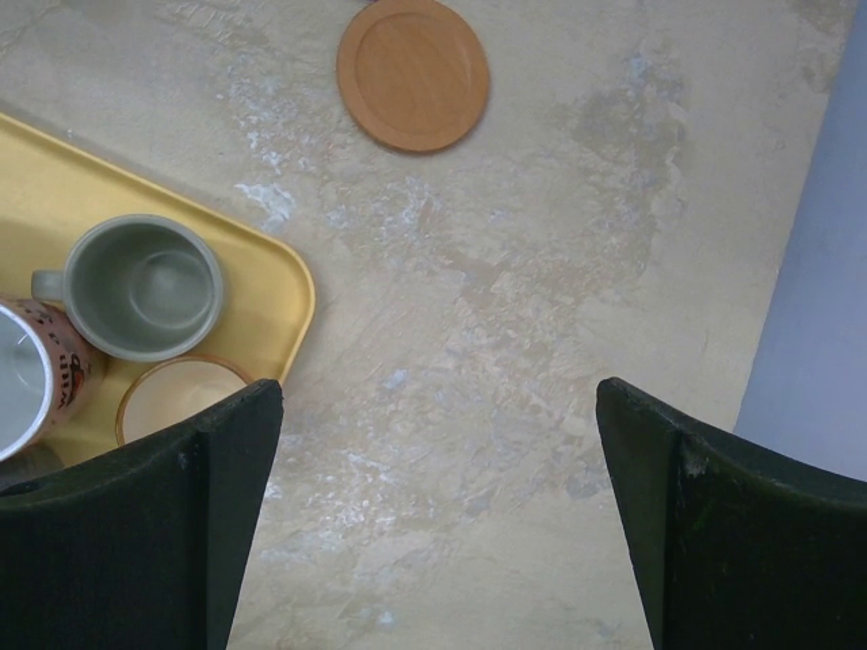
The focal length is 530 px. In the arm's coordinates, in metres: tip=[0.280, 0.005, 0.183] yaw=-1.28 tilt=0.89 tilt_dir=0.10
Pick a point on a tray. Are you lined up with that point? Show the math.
Tray: pixel (278, 280)
Where the gripper would land if it went straight down: (375, 352)
Gap right in the image ≈ -0.054 m
Gap up in the image ≈ 0.041 m
Image right, in the arm's axes = (cos(yaw), sin(yaw)) = (cos(-1.28), sin(-1.28)) = (0.287, -0.958)
Image up, in the arm's axes = (-sin(yaw), cos(yaw)) = (0.958, 0.287)
Move = gap right · image right + gap up · image up = -0.054 · (0.287, -0.958) + 0.041 · (0.958, 0.287) = (0.024, 0.063) m
Target = tip + move = (0.280, 0.005) + (0.024, 0.063) = (0.304, 0.068) m
Length of the move = √(0.024² + 0.063²) = 0.067 m
Lined up (within 0.02 m)? 0.067 ≥ 0.02, so no
